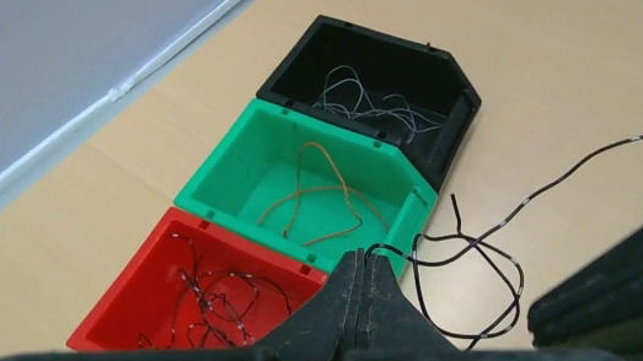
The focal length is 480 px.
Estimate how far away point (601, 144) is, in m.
0.491
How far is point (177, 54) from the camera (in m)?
0.572
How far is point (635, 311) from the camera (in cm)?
9.2
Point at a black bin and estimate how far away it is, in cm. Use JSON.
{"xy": [402, 92], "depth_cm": 50.5}
